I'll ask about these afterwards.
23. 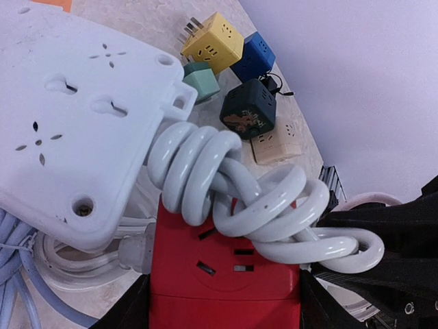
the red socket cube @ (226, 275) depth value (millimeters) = 82
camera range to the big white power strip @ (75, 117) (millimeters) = 65
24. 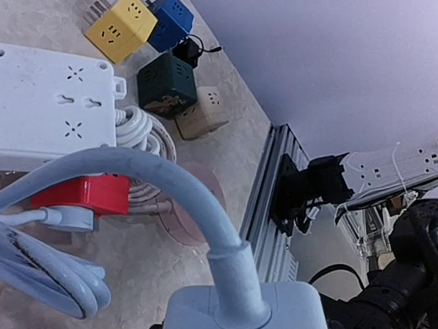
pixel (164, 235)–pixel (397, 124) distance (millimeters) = 646
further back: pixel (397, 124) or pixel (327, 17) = pixel (397, 124)
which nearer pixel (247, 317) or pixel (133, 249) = pixel (247, 317)
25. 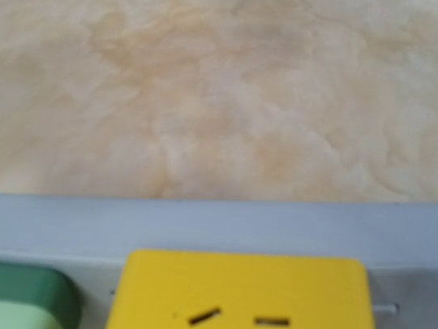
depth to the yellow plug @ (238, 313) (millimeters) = 84
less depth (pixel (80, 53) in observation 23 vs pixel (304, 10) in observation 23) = pixel (80, 53) in observation 23
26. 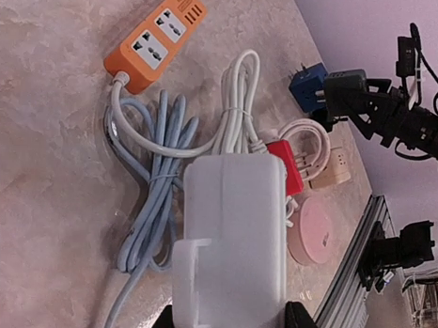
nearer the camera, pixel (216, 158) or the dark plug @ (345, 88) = pixel (216, 158)
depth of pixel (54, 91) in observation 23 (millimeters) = 65
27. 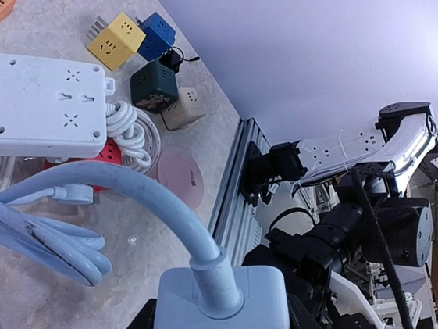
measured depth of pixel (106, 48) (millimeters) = 361
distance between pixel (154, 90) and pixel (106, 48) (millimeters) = 99
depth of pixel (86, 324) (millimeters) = 233
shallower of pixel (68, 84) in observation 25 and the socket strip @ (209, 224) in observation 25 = socket strip @ (209, 224) in observation 25
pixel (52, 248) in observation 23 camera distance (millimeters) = 118
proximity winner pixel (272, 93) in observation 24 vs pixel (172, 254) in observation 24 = pixel (172, 254) in observation 24
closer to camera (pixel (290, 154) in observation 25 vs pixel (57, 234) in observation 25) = pixel (57, 234) in observation 25
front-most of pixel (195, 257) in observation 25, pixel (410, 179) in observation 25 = pixel (195, 257) in observation 25
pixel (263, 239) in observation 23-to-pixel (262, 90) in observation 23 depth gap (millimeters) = 241
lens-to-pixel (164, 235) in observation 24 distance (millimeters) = 399
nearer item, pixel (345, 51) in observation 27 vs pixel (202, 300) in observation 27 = pixel (202, 300) in observation 27
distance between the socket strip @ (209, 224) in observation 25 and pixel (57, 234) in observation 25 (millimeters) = 42
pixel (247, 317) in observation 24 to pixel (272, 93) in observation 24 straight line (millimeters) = 759
